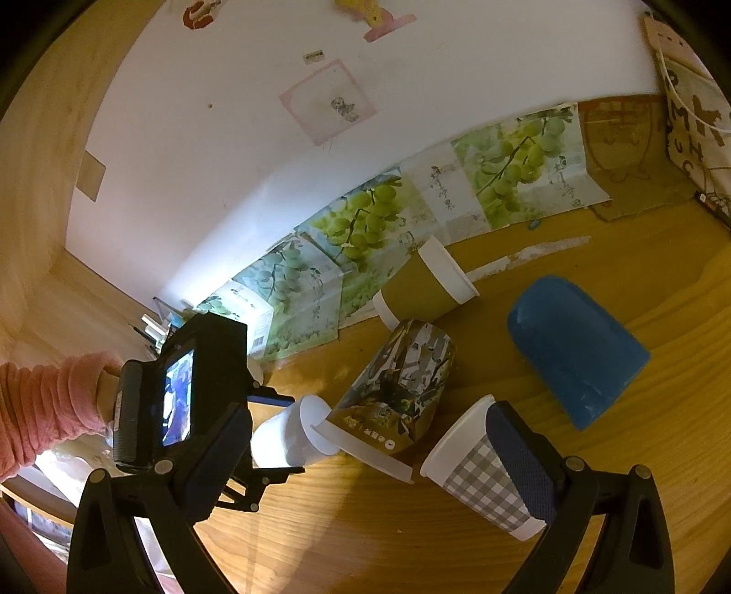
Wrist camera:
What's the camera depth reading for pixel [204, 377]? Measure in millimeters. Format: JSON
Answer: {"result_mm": 138}
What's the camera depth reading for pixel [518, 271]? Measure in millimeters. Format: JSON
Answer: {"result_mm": 247}
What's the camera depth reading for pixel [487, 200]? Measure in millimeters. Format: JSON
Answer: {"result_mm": 293}
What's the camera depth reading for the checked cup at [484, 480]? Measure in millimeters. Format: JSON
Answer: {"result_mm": 130}
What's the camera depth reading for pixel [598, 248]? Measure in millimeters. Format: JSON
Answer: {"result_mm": 200}
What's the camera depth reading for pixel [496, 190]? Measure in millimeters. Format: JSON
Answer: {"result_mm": 280}
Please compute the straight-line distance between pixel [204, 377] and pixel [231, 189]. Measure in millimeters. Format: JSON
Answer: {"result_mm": 250}
